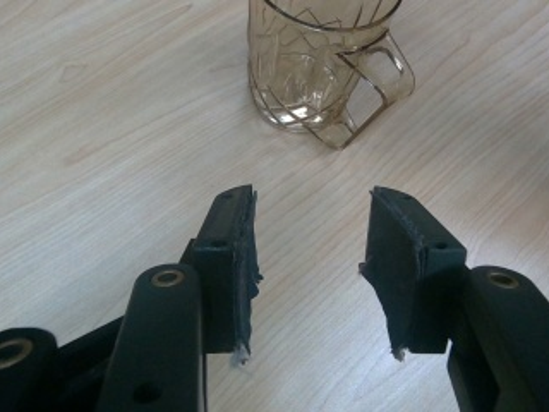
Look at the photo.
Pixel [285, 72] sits 0.20 metres from the camera.
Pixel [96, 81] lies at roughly 0.26 metres from the camera.
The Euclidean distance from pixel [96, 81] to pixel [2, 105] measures 0.06 metres.
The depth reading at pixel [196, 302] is 0.07 metres.
